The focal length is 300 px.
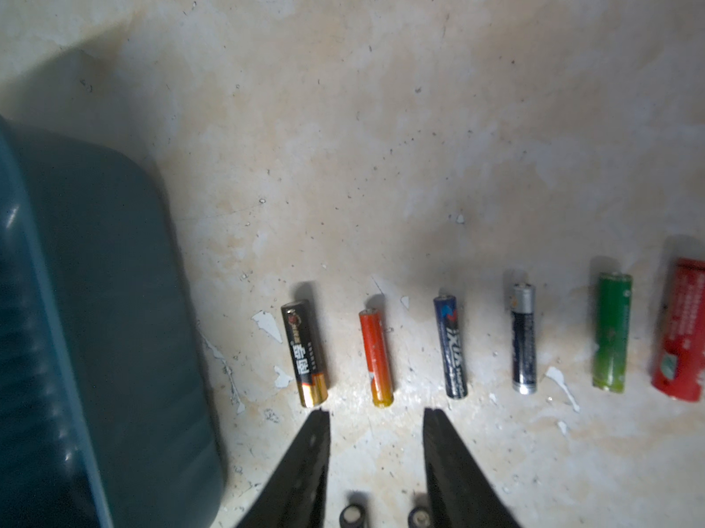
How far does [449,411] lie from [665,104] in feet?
0.47

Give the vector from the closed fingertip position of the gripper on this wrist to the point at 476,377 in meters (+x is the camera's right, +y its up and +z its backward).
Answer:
(0.049, 0.001, -0.041)

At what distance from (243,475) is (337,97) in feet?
0.68

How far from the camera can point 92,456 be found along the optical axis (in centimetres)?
11.5

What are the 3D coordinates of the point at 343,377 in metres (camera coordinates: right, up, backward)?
(-0.005, -0.055, -0.156)

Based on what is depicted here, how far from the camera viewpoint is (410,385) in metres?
0.15

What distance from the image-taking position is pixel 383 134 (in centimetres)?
13.6

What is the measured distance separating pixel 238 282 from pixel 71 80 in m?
0.16

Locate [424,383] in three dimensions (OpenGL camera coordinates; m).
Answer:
(0.035, -0.054, -0.143)

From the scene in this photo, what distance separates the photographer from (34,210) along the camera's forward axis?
0.11m

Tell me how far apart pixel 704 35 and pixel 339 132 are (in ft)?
0.45

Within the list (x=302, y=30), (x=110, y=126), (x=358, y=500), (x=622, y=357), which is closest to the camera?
(x=622, y=357)

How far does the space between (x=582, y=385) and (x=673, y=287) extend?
49 millimetres

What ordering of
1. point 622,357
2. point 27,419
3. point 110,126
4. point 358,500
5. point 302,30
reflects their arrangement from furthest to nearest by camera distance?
point 27,419, point 110,126, point 358,500, point 302,30, point 622,357

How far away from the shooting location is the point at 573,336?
0.12 metres

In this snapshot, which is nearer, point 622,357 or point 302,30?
point 622,357

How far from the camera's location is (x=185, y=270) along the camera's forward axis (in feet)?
0.59

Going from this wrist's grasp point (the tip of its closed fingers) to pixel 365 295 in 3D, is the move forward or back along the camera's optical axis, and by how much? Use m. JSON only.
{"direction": "forward", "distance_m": 0.052}

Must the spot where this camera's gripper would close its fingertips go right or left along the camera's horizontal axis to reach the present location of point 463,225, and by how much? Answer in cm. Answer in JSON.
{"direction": "right", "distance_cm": 4.1}

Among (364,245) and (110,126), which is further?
(110,126)

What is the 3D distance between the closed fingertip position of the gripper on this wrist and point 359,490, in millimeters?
92

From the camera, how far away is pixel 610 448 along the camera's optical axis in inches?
4.84

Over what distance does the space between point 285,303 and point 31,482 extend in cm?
21.6

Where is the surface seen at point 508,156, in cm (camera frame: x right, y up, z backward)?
(6.5, 4.2, -12.1)

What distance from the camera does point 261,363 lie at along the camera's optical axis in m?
0.17

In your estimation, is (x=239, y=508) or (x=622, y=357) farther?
(x=239, y=508)

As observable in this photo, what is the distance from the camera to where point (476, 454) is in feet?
0.46
